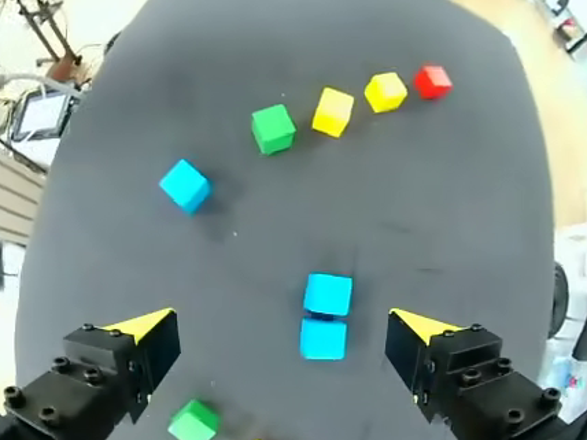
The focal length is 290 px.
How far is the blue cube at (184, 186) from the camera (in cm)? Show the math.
Actual size ≈ 3.1 cm
Edges: (172, 200), (199, 172)
Size in the image = √((199 - 172)² + (200 - 172)²) = 39 px
Distance = focal length × actual size / size in the image = 290 × 3.1 / 39 = 23.1 cm
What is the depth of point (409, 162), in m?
0.29
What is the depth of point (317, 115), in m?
0.26
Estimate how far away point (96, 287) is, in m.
0.22
